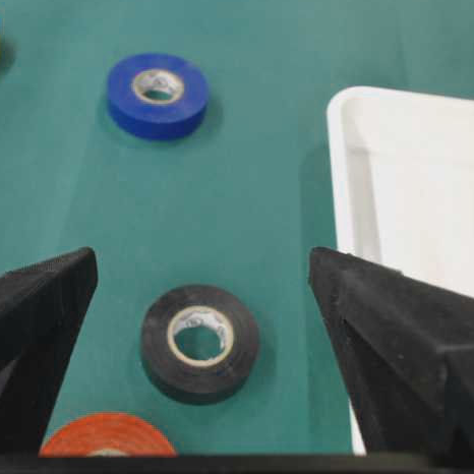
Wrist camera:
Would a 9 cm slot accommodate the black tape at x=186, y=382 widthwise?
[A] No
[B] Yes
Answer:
B
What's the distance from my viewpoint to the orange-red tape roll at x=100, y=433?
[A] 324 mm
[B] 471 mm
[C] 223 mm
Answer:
A
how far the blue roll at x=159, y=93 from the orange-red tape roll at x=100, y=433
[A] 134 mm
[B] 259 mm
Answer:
B
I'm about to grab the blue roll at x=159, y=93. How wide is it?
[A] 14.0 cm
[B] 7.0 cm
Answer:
B
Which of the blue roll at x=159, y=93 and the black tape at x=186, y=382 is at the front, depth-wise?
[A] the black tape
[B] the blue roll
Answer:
A
